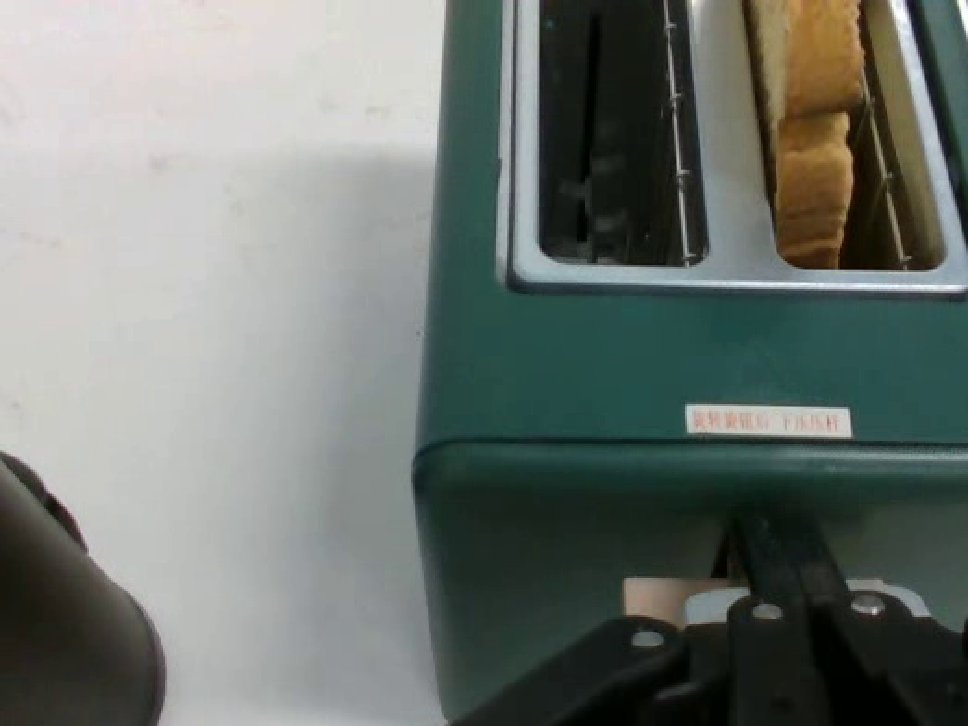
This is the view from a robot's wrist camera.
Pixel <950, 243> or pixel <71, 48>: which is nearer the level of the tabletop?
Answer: Pixel <71, 48>.
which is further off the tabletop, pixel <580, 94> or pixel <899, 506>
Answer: Pixel <899, 506>.
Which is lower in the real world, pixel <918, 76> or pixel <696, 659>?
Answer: Pixel <918, 76>.
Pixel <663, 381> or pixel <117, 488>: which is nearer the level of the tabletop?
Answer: Pixel <117, 488>.
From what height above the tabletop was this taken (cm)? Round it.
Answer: 33 centimetres.
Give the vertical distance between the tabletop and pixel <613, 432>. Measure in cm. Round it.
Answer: 16 centimetres.
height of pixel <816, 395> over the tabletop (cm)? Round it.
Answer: 16 centimetres.
